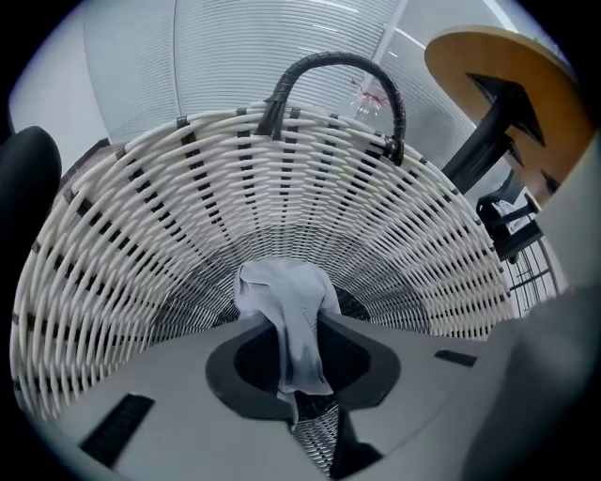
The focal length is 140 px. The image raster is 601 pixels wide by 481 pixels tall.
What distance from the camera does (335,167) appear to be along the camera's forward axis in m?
0.127

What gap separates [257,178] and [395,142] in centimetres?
12.9

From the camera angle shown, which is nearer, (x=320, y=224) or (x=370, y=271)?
(x=320, y=224)

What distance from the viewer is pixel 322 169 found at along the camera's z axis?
12.9cm

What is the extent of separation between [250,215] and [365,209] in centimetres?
13.7

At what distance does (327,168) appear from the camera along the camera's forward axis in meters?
0.128

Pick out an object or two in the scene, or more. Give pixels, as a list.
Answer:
- cloth (281, 316)

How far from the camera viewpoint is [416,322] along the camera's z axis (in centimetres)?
20.2

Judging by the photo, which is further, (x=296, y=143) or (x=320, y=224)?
(x=320, y=224)

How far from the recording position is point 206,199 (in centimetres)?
10.5

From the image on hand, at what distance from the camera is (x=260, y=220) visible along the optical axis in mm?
171

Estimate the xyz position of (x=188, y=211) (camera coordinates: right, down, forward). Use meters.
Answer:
(-0.092, -0.027, 0.098)

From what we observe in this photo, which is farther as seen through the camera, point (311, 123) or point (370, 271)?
point (370, 271)

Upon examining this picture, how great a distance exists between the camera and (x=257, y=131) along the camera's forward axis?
0.290ft

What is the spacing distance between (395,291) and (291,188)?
0.258 meters

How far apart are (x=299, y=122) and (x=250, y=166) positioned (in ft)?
0.179

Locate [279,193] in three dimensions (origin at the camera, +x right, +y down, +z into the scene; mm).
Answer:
(-23, -55, 148)

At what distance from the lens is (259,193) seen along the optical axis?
14.0 cm
